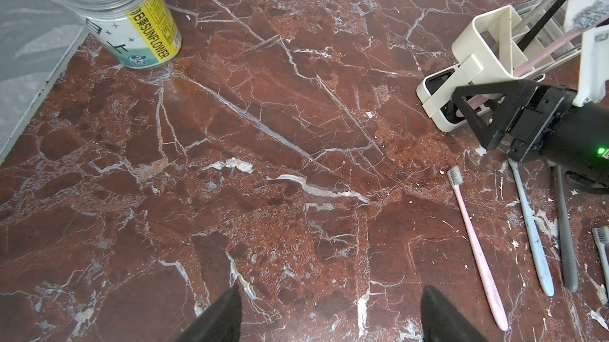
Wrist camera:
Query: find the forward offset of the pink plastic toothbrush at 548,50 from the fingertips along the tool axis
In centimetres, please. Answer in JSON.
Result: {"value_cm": 19.8}
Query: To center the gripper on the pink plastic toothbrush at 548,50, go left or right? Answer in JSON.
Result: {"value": "right"}
